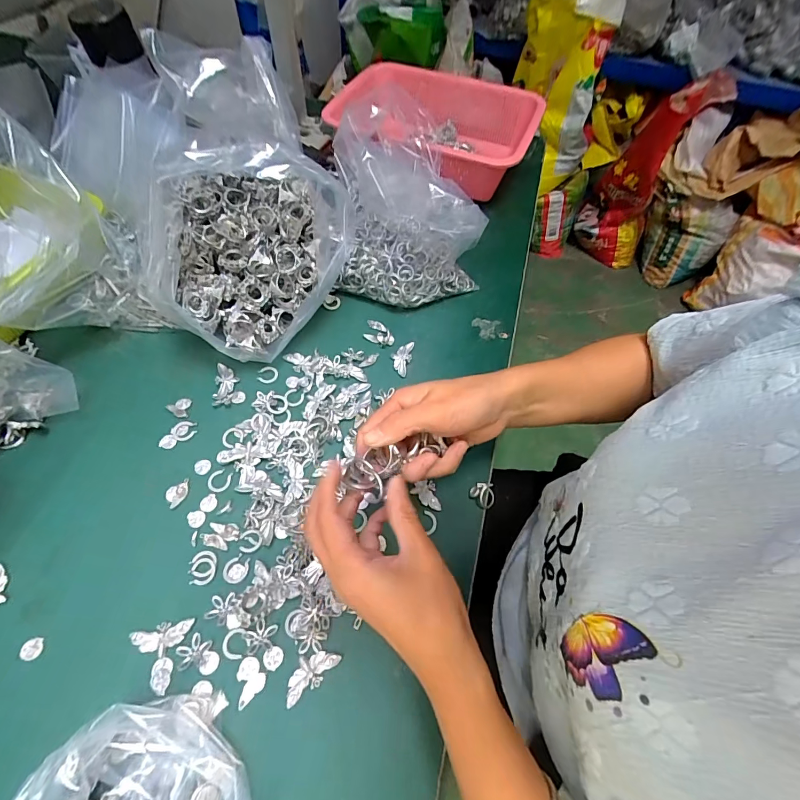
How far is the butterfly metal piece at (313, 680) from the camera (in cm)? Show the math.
Opposite edges: (335, 653), (287, 708)
True size ≈ 5.7 cm
Size in pixels = √((335 - 287)² + (708 - 653)²) = 73 px
Focal length ≈ 400 px
Depth = focal length · true size / size in pixels = 400 · 5.7 / 73 = 31.2 cm
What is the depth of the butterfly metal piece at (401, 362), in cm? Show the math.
Opposite edges: (413, 342), (401, 377)
True size ≈ 4.4 cm
Size in pixels = √((413 - 401)² + (377 - 342)²) = 37 px
Depth = focal length · true size / size in pixels = 400 · 4.4 / 37 = 47.6 cm
